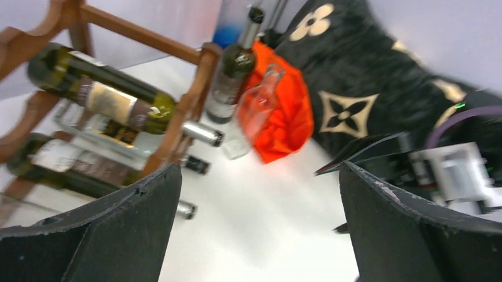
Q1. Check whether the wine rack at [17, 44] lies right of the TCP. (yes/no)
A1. No.

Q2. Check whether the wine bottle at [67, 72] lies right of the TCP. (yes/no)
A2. No.

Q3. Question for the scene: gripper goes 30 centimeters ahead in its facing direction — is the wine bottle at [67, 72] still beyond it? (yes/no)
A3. No.

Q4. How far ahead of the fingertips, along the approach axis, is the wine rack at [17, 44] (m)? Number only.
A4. 0.195

